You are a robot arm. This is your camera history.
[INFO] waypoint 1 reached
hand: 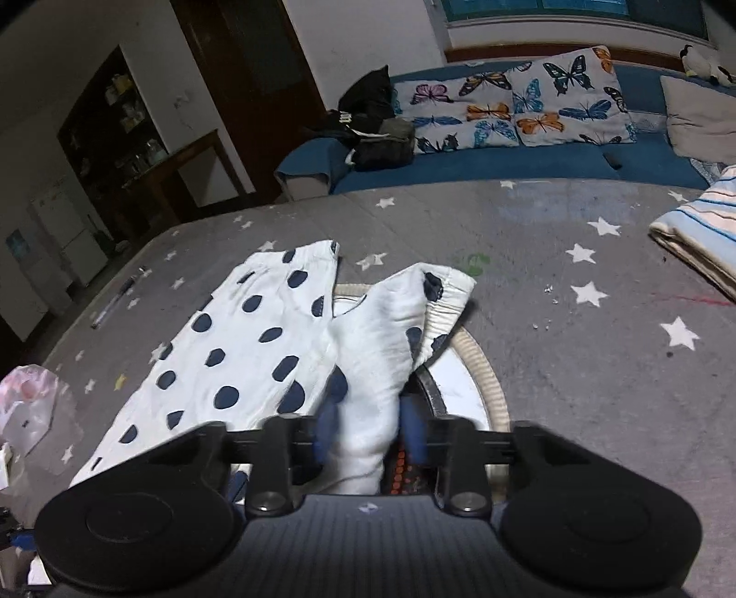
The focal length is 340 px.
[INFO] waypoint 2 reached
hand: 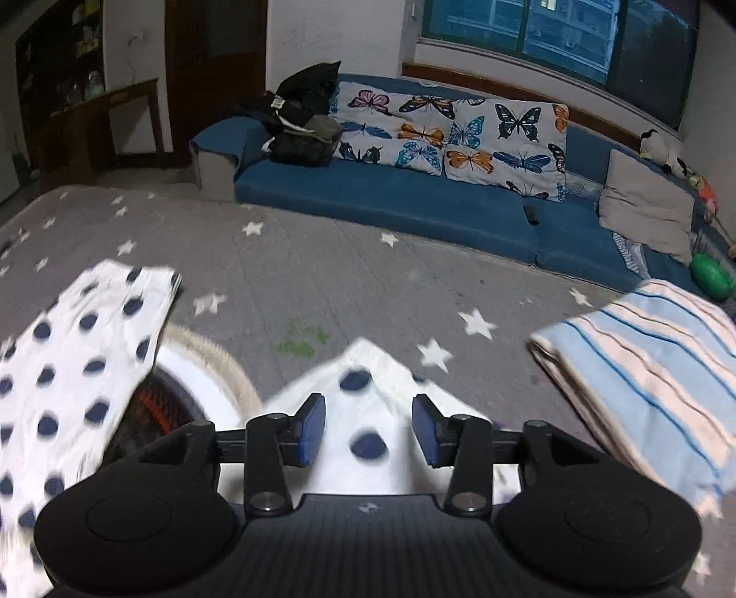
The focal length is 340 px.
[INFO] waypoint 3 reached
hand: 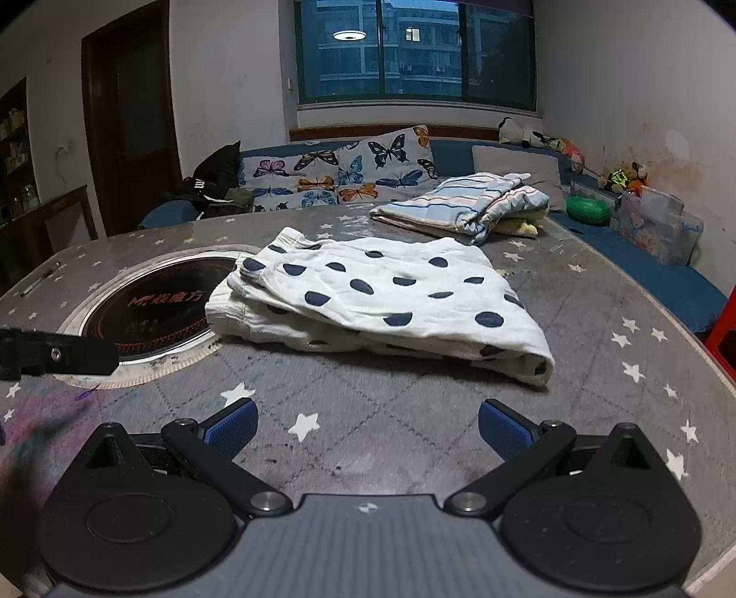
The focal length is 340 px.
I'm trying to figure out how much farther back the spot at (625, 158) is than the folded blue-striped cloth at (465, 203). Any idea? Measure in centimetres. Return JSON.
{"answer_cm": 102.8}
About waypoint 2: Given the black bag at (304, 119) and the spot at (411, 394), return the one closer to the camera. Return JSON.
{"answer": "spot at (411, 394)"}
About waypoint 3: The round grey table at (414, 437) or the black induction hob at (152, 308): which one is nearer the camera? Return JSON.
{"answer": "round grey table"}
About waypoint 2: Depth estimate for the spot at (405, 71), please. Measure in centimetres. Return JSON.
{"answer_cm": 157.1}
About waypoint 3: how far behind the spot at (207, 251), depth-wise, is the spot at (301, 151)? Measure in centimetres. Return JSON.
{"answer_cm": 135.5}
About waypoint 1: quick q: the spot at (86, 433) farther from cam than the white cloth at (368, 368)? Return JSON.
{"answer": true}
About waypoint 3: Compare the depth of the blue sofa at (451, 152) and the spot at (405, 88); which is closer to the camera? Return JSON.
{"answer": "blue sofa at (451, 152)"}
